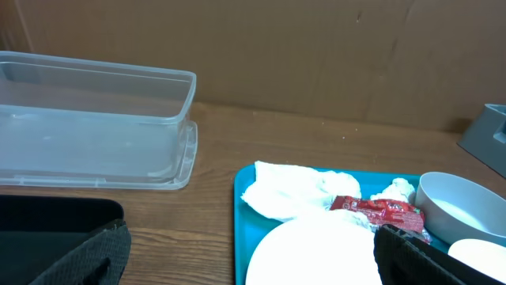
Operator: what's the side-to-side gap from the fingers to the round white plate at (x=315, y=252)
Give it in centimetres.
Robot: 6.7 centimeters right, roughly.
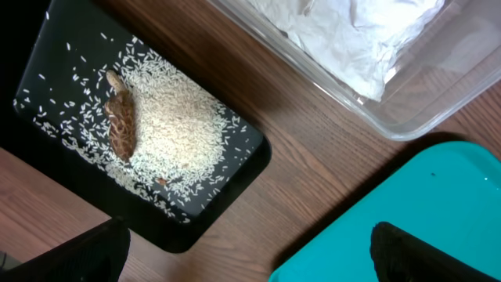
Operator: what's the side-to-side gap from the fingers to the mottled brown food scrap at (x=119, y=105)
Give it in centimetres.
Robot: 13.1 centimeters left, roughly.
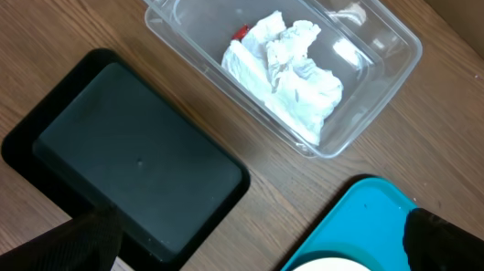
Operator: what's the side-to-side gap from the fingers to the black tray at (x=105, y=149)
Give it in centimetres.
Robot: 21.8 centimeters left, roughly.
